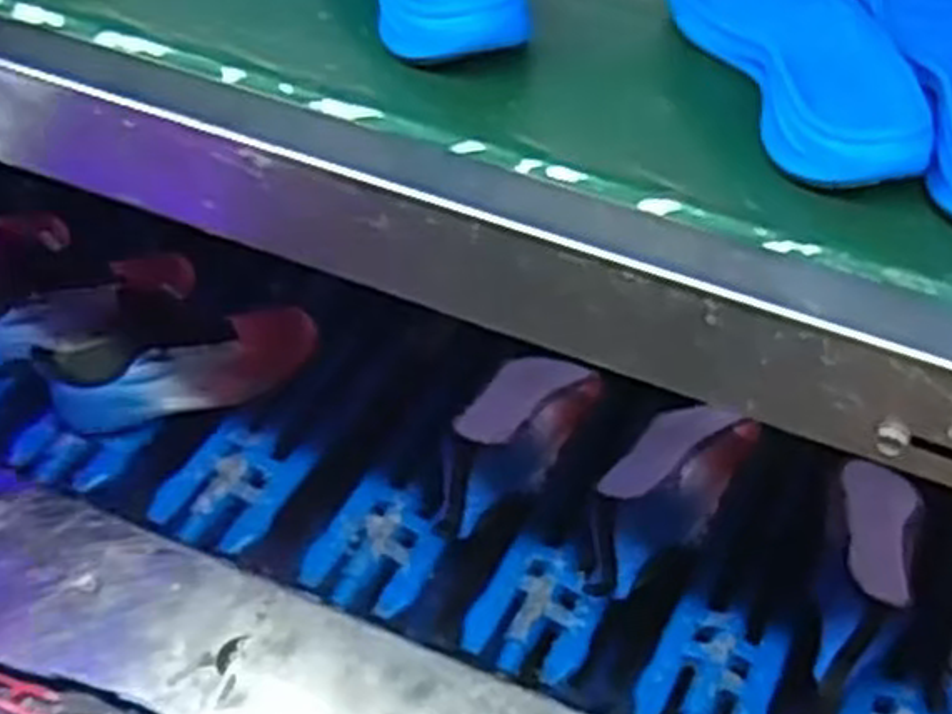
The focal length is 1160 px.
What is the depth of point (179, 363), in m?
0.967
